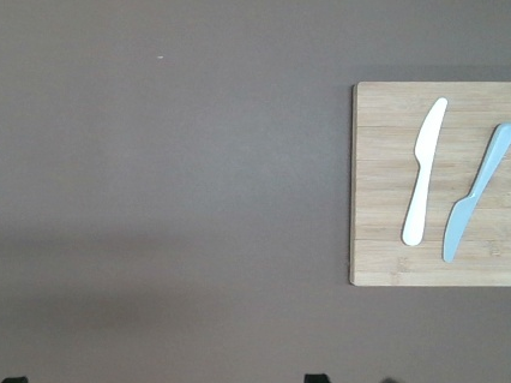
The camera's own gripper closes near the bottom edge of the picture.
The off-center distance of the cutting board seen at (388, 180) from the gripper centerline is 0.235 m right.
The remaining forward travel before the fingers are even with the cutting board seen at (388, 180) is 0.379 m.
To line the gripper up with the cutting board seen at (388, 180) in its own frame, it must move 0.054 m up.
